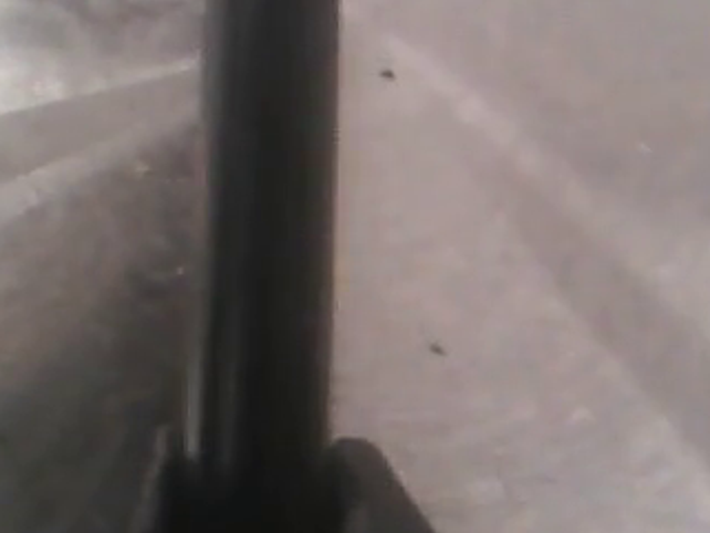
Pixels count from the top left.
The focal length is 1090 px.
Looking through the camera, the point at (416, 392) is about 13.8 centimetres away.
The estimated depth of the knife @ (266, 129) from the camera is 11.3 centimetres.
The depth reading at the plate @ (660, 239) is 14.4 centimetres.
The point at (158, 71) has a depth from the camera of 13.4 centimetres.
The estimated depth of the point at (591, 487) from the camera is 14.1 centimetres.
